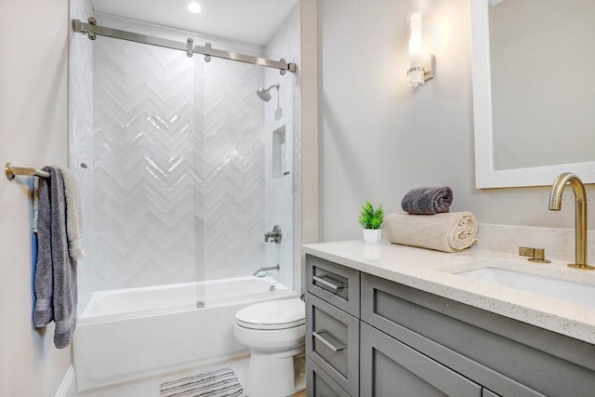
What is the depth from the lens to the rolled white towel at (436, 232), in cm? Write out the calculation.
Edges: (382, 231), (477, 231)
Physical size parallel to the image plane ≈ 36.8 cm
Size in the image = 477 − 382 = 95 px
Focal length ≈ 310 px
Depth = focal length × physical size / size in the image = 310 × 36.8 / 95 = 120.1 cm
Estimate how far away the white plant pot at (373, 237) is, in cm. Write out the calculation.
Edges: (363, 236), (381, 236)
Physical size parallel to the image plane ≈ 9.2 cm
Size in the image = 381 − 363 = 18 px
Depth = focal length × physical size / size in the image = 310 × 9.2 / 18 = 158.4 cm
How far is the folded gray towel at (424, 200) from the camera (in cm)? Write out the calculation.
Edges: (400, 202), (453, 199)
Physical size parallel to the image plane ≈ 21.4 cm
Size in the image = √((453 − 400)² + (202 − 199)²) = 53 px
Depth = focal length × physical size / size in the image = 310 × 21.4 / 53 = 125.2 cm
